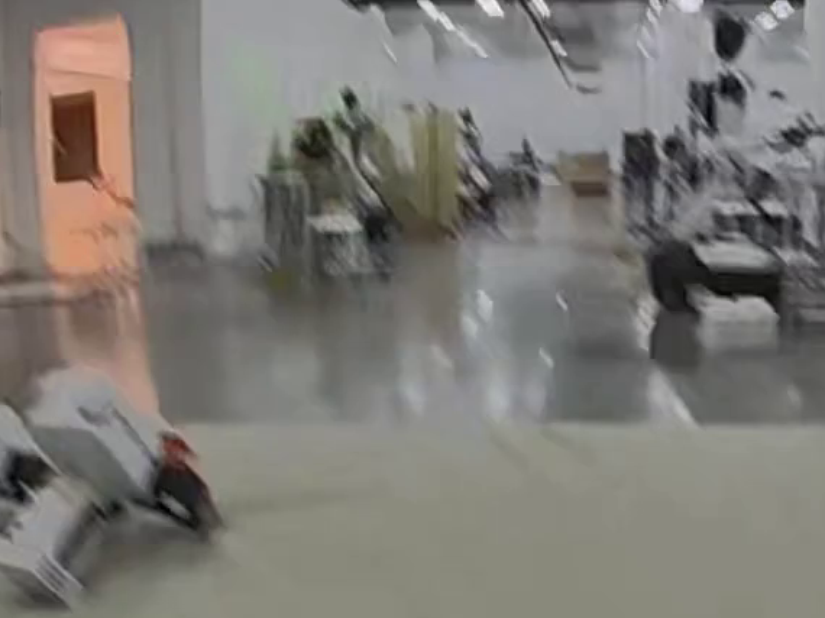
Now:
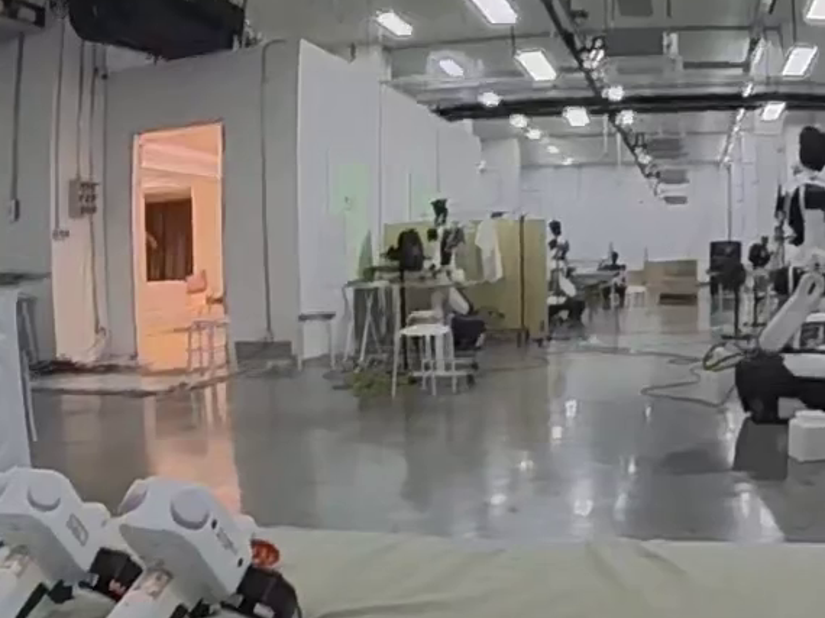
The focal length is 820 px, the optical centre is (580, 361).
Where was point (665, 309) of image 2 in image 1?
[578, 200]
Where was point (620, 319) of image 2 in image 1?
[533, 210]
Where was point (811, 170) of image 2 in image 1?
[725, 60]
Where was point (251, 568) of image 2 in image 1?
[161, 463]
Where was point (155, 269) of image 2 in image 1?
[61, 172]
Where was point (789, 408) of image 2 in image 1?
[701, 298]
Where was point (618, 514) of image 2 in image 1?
[533, 405]
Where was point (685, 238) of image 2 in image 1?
[598, 129]
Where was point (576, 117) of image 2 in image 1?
[488, 4]
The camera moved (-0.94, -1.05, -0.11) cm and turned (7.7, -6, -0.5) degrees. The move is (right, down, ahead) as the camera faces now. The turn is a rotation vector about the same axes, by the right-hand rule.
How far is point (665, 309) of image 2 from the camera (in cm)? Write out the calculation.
Same point in image 1: (578, 200)
Lens distortion: small
With the camera's turn undone = (578, 200) rotated by (-7.7, 6, 0.5) degrees = (665, 312)
Disparity in y = 312 - 309 = 3 px, too small to triangulate
Estimated depth ≈ 700.9 cm
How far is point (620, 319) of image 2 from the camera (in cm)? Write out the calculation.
Same point in image 1: (533, 210)
Lens distortion: small
With the camera's turn undone = (533, 210) rotated by (-7.7, 6, 0.5) degrees = (620, 322)
Disparity in y = 322 - 319 = 3 px, too small to triangulate
Estimated depth ≈ 708.2 cm
